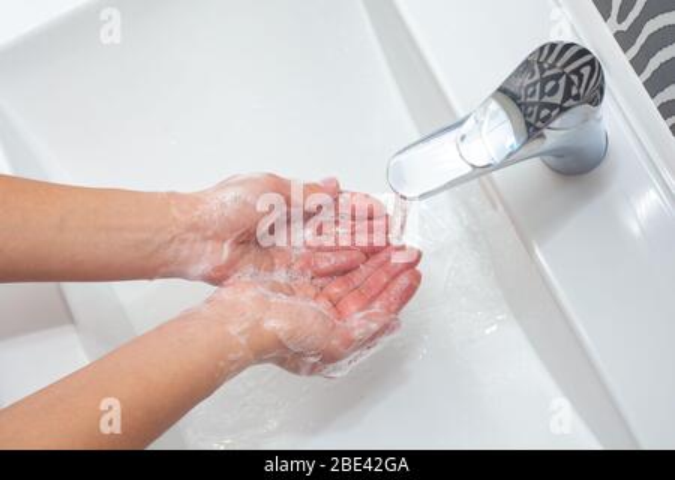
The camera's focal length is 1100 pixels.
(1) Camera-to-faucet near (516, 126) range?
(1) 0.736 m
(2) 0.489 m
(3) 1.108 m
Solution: (1) 0.736 m
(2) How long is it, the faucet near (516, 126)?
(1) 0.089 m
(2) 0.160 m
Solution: (2) 0.160 m
